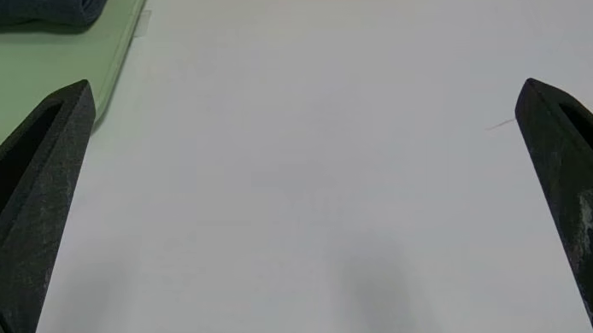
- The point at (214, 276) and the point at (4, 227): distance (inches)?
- roughly 6 inches
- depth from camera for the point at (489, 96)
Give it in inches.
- roughly 11 inches
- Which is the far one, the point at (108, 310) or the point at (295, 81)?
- the point at (295, 81)
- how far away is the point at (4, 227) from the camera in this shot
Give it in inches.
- roughly 3 inches
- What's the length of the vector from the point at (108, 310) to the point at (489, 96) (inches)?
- roughly 8 inches
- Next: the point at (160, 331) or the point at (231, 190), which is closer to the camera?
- the point at (160, 331)
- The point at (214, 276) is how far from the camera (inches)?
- roughly 9 inches
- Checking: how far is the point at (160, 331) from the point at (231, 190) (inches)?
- roughly 3 inches
